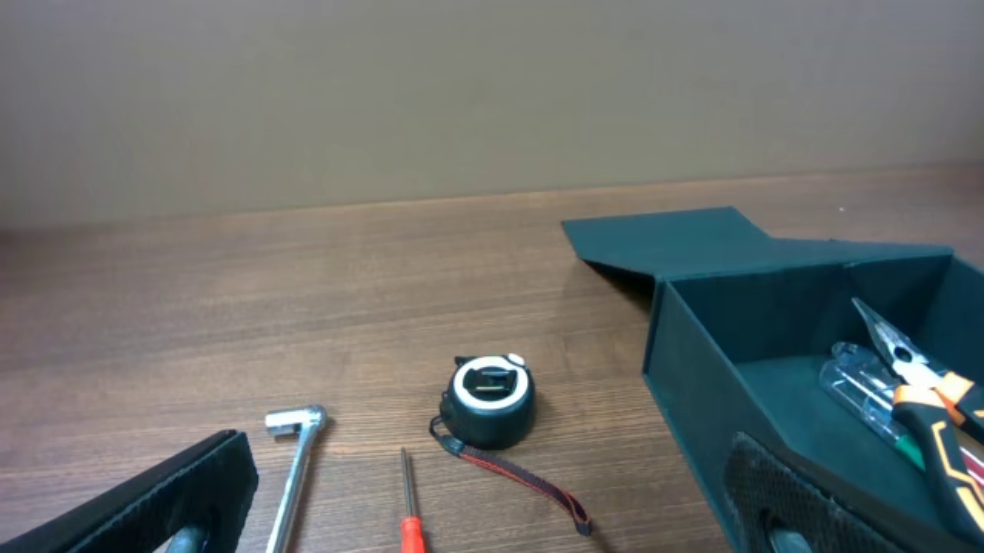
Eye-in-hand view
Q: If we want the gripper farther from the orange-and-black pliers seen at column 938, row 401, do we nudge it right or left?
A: Left.
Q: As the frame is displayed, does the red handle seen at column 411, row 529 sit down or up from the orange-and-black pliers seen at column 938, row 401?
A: Down.
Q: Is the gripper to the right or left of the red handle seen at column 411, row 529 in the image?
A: Right.
